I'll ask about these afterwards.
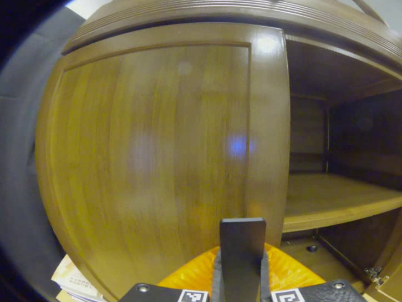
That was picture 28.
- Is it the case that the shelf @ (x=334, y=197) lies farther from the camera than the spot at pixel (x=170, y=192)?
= yes
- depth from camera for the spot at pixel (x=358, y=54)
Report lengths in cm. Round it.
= 13
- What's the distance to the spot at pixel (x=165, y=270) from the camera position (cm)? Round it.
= 15
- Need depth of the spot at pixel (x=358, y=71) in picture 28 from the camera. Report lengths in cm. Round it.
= 16
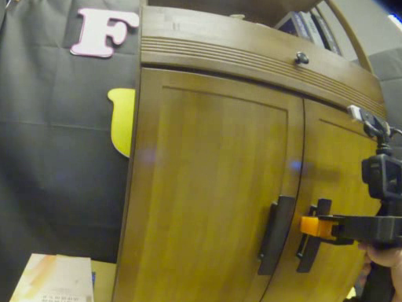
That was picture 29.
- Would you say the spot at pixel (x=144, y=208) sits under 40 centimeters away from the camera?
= yes
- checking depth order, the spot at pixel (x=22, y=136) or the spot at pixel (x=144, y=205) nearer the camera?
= spot at pixel (x=144, y=205)
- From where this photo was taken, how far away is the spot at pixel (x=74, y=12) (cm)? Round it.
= 91
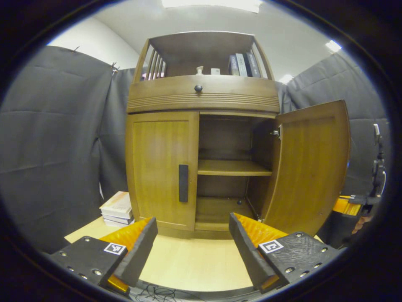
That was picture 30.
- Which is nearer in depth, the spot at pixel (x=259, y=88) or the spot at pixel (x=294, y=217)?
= spot at pixel (x=294, y=217)
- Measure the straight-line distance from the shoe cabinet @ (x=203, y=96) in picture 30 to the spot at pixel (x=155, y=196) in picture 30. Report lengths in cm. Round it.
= 47
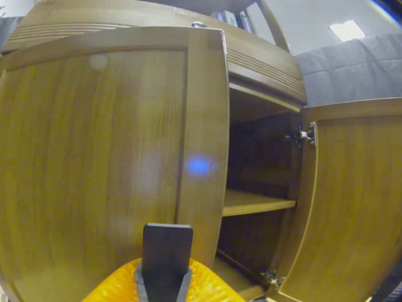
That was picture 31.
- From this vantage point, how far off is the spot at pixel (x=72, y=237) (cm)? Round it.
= 13
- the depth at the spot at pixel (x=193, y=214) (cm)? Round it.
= 15
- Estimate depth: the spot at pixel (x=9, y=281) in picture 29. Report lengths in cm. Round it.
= 71
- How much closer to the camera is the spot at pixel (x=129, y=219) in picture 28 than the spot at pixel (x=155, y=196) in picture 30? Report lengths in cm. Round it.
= 34
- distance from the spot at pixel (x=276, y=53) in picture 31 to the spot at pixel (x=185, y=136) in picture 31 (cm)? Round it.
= 38
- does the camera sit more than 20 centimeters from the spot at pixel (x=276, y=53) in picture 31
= yes
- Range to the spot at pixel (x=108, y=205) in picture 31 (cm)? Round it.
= 14
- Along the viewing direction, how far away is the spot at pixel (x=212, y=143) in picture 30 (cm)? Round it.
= 82
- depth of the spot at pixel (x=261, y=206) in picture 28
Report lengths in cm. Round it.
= 14
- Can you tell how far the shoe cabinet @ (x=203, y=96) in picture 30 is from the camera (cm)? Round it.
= 44
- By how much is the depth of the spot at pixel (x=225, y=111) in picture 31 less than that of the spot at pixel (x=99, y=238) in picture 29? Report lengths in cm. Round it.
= 69
